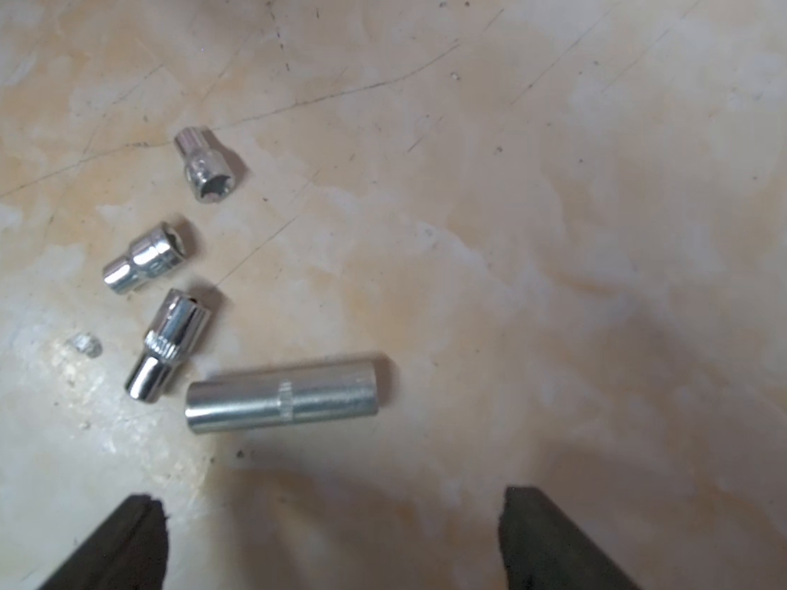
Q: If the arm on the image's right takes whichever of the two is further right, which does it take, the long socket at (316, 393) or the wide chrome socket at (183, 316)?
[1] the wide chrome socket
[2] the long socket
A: 2
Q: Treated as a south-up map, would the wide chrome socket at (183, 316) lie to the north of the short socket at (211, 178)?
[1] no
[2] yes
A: 2
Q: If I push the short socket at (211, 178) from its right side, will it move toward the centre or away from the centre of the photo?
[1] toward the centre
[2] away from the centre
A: 2
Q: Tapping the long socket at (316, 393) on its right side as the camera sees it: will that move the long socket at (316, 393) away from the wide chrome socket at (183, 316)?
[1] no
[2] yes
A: 1
